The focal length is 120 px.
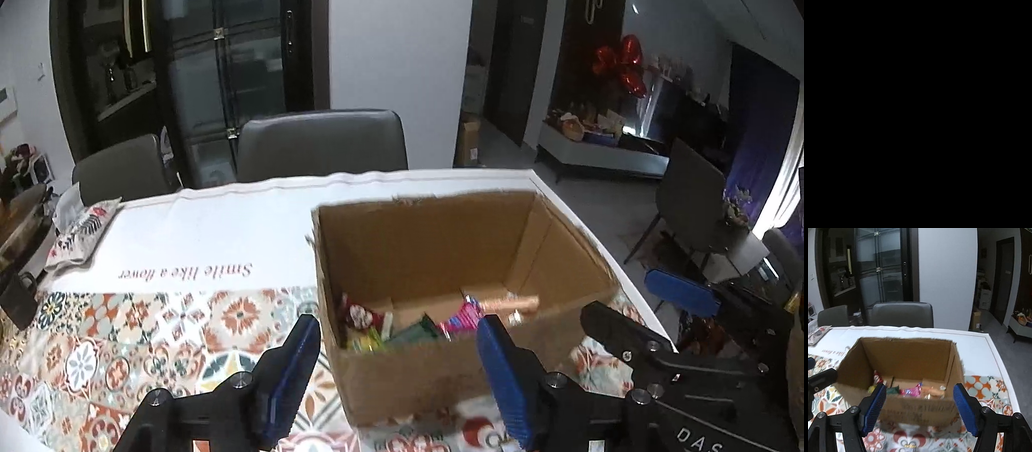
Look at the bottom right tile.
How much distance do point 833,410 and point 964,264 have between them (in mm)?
1436

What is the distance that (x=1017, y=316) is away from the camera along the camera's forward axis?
1643 mm

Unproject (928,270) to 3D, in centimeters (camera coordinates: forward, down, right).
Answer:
(111.9, -72.4, 8.3)

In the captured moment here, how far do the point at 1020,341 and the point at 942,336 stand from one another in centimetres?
222.2

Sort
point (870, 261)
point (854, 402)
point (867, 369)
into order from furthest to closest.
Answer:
1. point (870, 261)
2. point (867, 369)
3. point (854, 402)

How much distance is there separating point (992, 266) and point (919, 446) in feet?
12.560

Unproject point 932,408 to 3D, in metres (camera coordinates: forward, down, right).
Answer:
(0.165, 0.104, 0.020)

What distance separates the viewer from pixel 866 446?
7.25 inches

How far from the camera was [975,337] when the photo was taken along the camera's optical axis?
56.2cm

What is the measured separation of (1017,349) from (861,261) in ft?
8.821

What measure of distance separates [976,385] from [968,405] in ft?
0.994

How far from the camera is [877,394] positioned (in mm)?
94

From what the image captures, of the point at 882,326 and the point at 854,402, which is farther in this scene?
the point at 882,326

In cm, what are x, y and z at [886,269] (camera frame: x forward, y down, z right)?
(125.3, -85.6, -39.7)

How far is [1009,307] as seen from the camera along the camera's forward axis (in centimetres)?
198.4

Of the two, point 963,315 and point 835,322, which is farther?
point 963,315

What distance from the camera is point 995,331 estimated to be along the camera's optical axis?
209.6cm

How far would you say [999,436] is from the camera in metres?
0.185

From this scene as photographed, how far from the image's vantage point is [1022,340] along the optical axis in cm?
182.4

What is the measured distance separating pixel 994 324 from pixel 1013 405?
2578 mm

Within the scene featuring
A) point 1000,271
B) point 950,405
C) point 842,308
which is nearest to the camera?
point 950,405

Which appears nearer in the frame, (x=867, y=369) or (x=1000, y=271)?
(x=867, y=369)

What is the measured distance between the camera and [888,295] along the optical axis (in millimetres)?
1457
